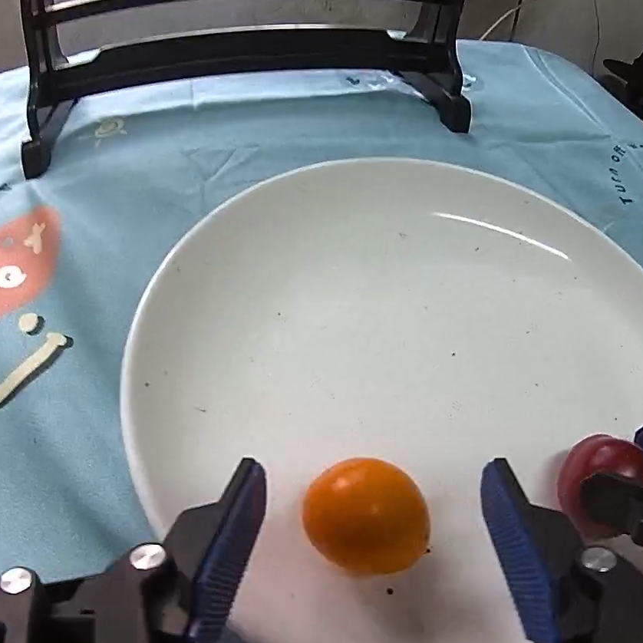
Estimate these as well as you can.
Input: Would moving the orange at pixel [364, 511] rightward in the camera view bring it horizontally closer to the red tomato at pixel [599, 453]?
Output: yes
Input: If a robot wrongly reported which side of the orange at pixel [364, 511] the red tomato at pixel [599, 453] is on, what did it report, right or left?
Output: left
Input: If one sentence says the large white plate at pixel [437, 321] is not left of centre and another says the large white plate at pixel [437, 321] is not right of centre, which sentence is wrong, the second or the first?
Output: the second
